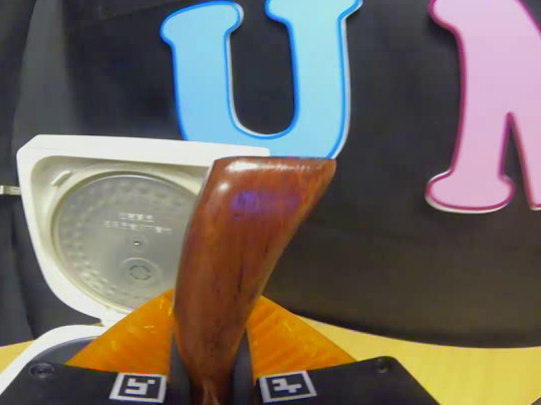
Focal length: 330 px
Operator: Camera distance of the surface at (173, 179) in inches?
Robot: 10.1 inches
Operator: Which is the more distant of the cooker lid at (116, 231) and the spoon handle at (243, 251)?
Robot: the cooker lid
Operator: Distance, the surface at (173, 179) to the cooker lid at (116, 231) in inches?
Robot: 3.5 inches
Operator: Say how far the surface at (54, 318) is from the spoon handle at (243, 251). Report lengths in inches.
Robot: 39.9 inches
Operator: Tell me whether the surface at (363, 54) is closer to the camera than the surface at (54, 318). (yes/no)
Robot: yes
